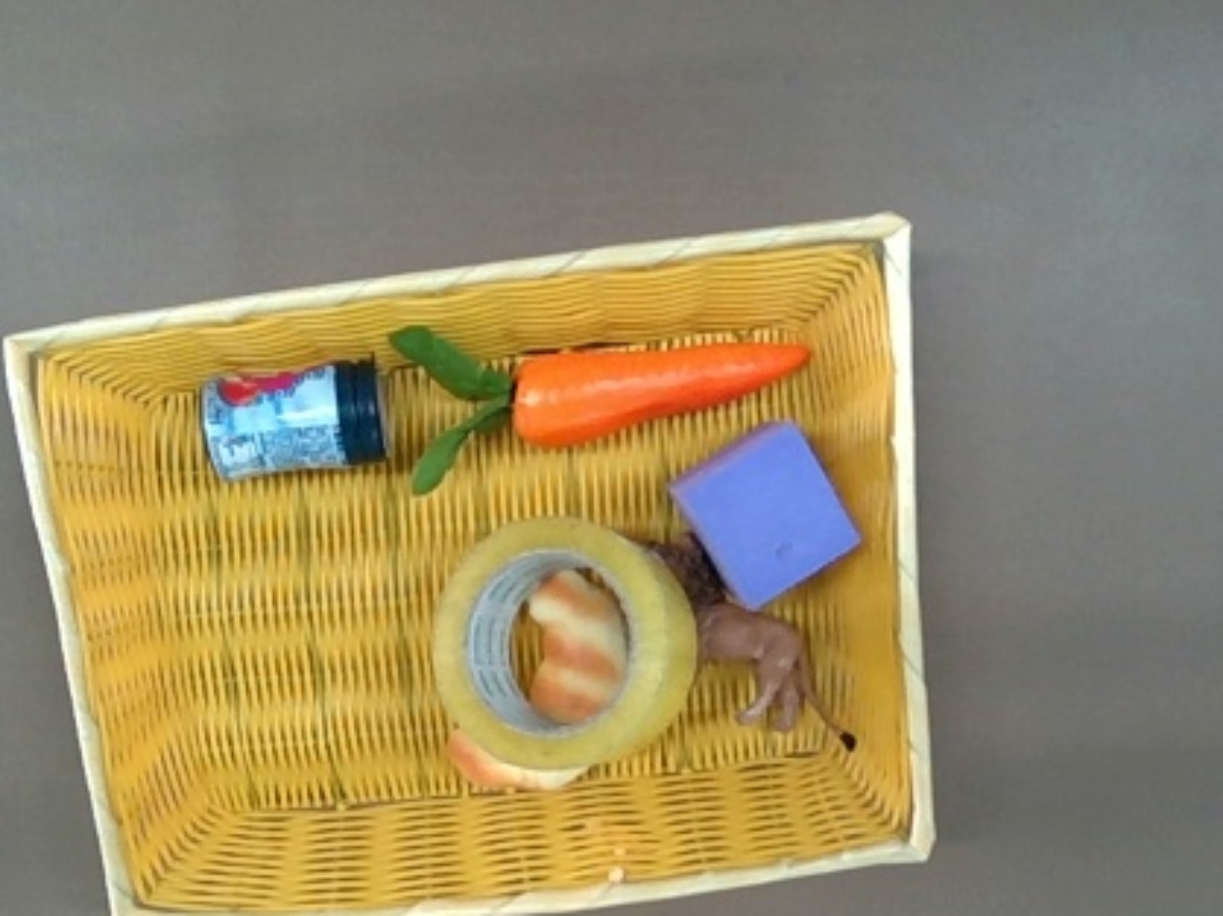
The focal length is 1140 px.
Compare the purple cube at 762,510 and the tape. Which is longer in real life?
=> the tape
Horizontally in the image, is the yellow basket at 261,724 on the left or the right of the purple cube at 762,510?
=> left
The tape stays where it is. Does the yellow basket at 261,724 need to be moved left or right to reach it?
=> right
To get the purple cube at 762,510 to the tape, which way does it have to go in the frame: down or up?
=> down
In the wrist camera image, which vertical direction is the yellow basket at 261,724 from the purple cube at 762,510? Reply with down or up.
=> down
Do you think the yellow basket at 261,724 is too wide for the gripper fingers if they open to 0.2 meters?
=> yes
